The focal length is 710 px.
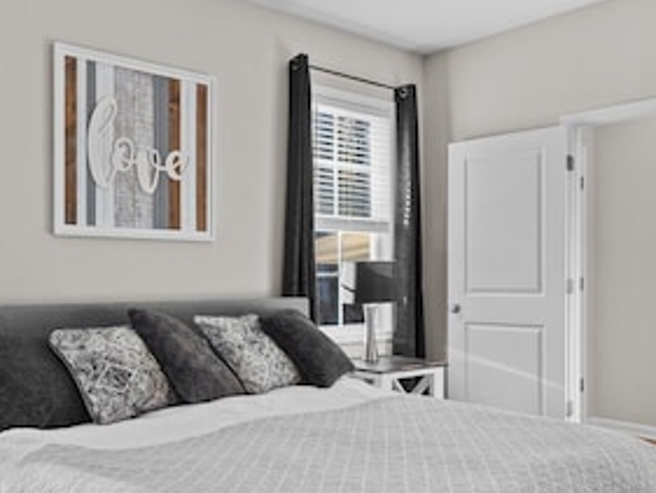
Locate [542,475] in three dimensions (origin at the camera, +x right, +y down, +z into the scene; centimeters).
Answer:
(58, 63, 197)

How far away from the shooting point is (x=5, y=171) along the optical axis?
3171 mm

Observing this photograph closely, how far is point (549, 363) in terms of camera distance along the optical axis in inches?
182

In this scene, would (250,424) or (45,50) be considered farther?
(45,50)

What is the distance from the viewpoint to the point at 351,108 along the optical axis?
4.91 metres

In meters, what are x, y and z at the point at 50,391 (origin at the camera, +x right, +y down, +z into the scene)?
(-1.04, 0.54, 2.54)

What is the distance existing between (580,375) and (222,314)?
241cm

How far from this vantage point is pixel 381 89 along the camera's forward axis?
16.8 feet

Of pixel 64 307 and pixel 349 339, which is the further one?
pixel 349 339

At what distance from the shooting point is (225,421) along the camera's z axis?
259 centimetres

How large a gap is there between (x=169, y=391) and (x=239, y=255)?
55.0 inches

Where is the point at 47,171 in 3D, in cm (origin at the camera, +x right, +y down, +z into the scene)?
(-136, -36, 331)

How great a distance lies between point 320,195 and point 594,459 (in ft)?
9.59

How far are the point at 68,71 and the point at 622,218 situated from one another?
410 cm

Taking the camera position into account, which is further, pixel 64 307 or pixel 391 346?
pixel 391 346

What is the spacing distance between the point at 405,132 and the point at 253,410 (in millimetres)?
2900

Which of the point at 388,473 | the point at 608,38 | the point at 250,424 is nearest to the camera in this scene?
the point at 388,473

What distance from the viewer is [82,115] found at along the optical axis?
3424 mm

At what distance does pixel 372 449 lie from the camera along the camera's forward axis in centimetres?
223

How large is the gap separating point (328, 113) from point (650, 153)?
2404 millimetres

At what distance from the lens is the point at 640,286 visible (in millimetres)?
5384

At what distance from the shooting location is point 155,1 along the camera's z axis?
12.4 ft

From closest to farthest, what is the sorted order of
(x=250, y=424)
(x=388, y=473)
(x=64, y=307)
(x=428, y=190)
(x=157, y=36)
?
(x=388, y=473), (x=250, y=424), (x=64, y=307), (x=157, y=36), (x=428, y=190)
